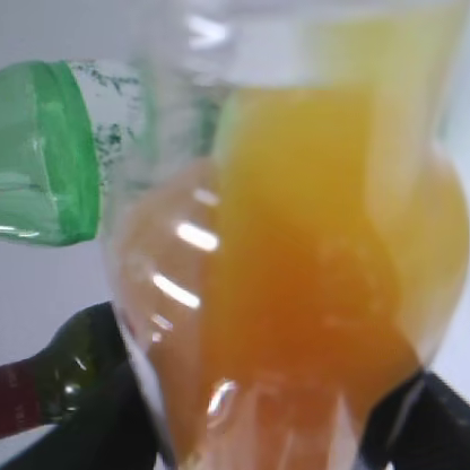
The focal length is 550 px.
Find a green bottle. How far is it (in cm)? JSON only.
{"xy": [8, 157], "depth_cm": 16.3}
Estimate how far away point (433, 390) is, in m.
0.10
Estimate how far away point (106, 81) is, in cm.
16.9
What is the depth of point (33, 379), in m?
0.23
